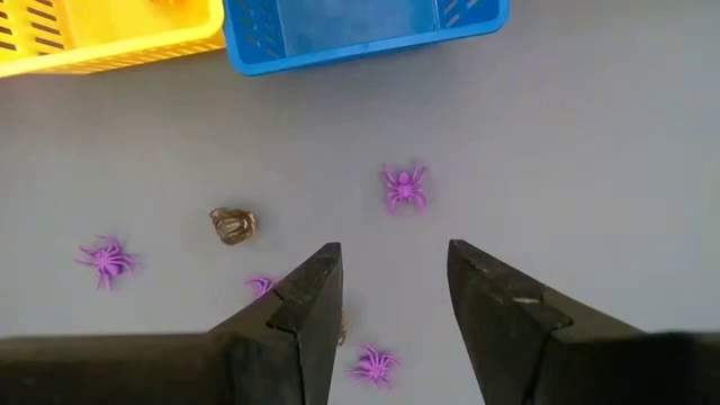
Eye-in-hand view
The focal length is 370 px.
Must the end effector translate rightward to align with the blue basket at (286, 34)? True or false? False
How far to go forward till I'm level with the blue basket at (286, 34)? 12.2 centimeters
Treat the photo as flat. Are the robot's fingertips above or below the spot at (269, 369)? Above
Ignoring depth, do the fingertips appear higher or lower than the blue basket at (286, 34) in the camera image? Lower
